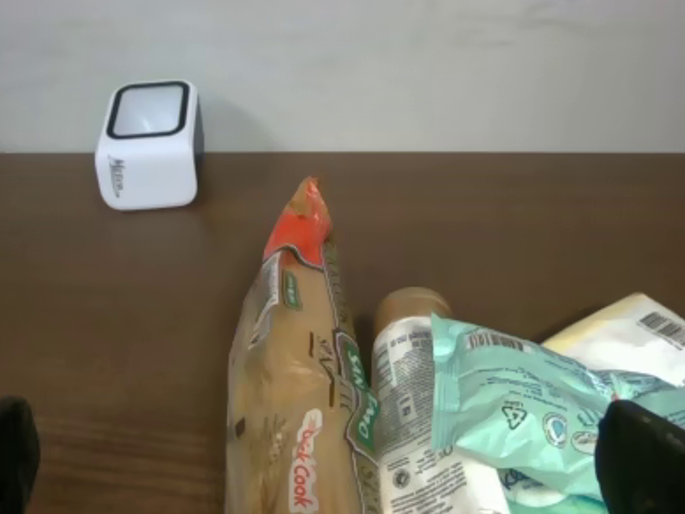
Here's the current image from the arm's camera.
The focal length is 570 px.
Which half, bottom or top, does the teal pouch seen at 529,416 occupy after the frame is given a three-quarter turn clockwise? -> top
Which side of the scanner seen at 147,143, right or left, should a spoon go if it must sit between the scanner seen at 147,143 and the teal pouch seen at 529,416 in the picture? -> right
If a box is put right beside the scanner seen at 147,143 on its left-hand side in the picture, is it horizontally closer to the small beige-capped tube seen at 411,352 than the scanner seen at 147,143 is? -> no
